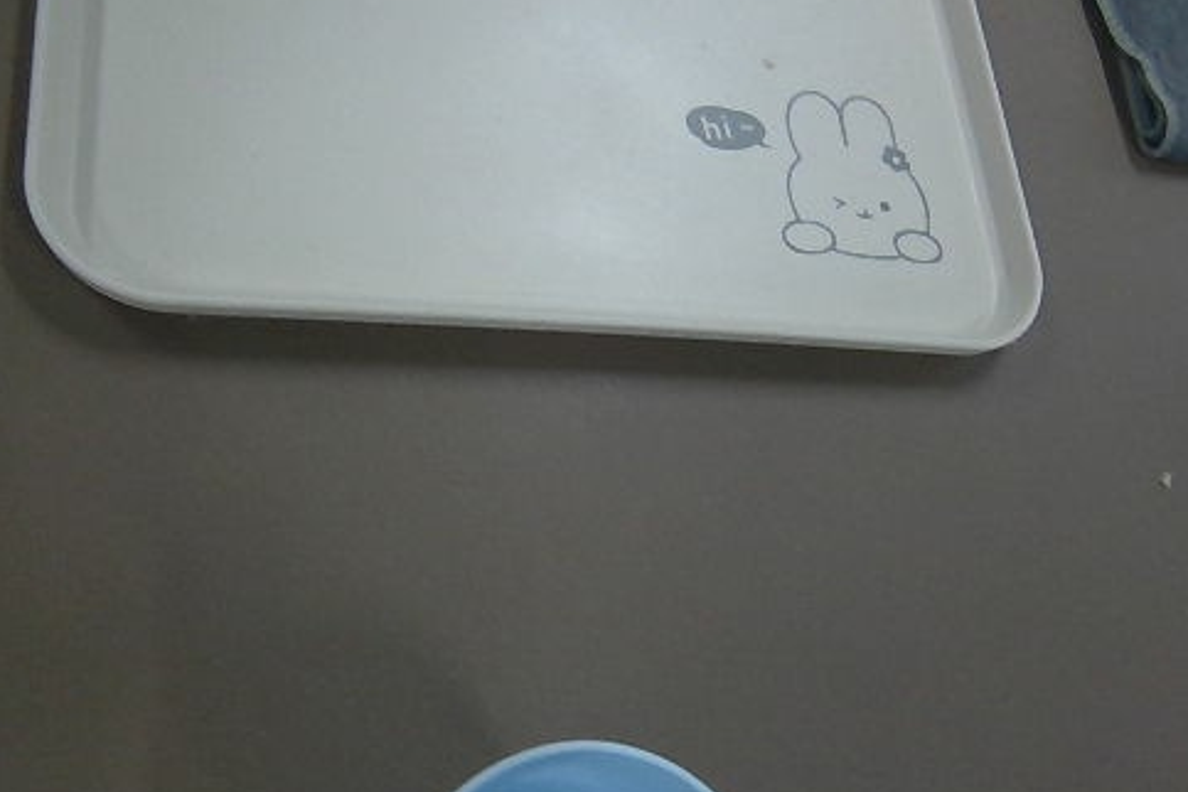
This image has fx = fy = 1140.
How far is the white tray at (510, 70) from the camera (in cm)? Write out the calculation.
Actual size ≈ 33.3 cm
Edges: (30, 88), (994, 88)
Size in the image = 994 − 30 = 964 px
Depth = focal length × actual size / size in the image = 1140 × 33.3 / 964 = 39.4 cm
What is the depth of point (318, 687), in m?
0.30
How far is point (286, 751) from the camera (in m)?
0.29
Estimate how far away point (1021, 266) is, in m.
0.41
